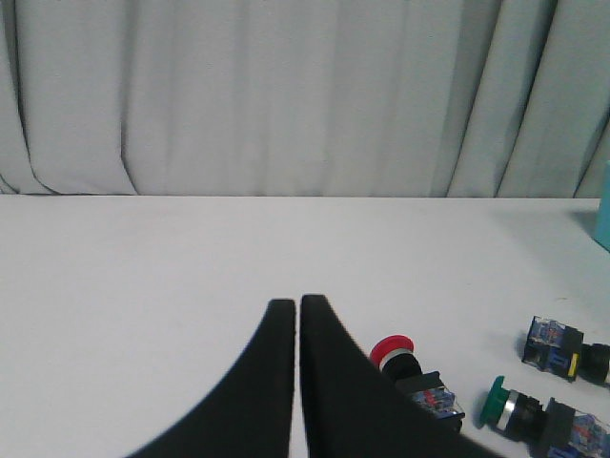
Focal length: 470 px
Q: Given the point at (167, 41) and the point at (129, 377), return the one farther from the camera.
A: the point at (167, 41)
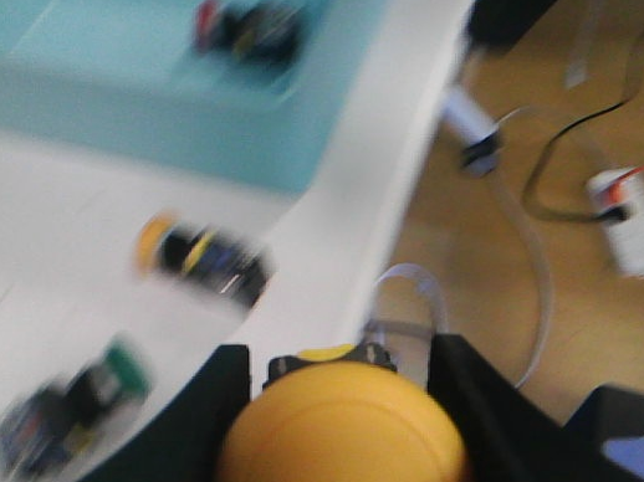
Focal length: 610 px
Q: Given the point at (251, 137) and the point at (547, 470), return the one farther from the camera.
A: the point at (251, 137)
